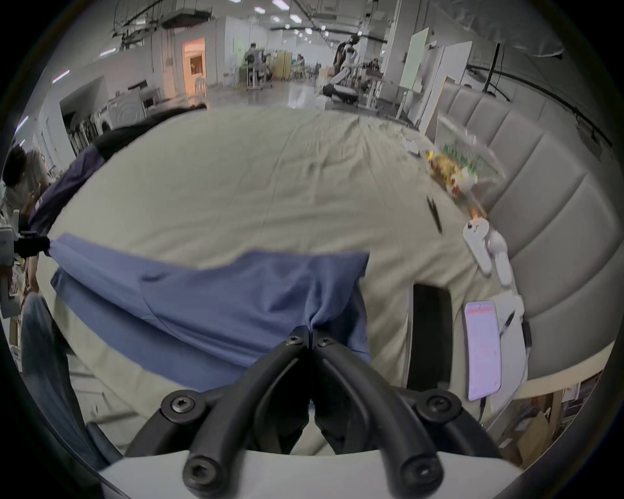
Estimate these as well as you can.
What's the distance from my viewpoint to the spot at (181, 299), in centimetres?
approx. 18.7 centimeters
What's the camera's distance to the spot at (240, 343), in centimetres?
approx. 17.1 centimeters
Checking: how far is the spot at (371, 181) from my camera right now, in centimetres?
approx. 38.2 centimeters
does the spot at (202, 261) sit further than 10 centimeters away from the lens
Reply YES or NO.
YES
